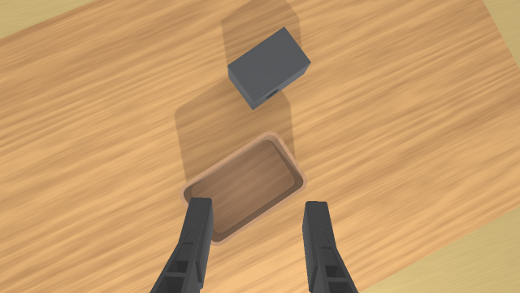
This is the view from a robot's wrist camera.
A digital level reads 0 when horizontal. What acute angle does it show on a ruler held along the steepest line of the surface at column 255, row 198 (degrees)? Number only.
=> 0
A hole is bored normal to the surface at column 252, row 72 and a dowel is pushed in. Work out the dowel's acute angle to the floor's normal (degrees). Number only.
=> 0
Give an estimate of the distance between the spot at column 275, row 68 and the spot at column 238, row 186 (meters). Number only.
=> 0.121
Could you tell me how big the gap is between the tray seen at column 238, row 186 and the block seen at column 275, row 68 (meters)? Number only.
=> 0.031
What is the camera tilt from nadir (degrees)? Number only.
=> 6
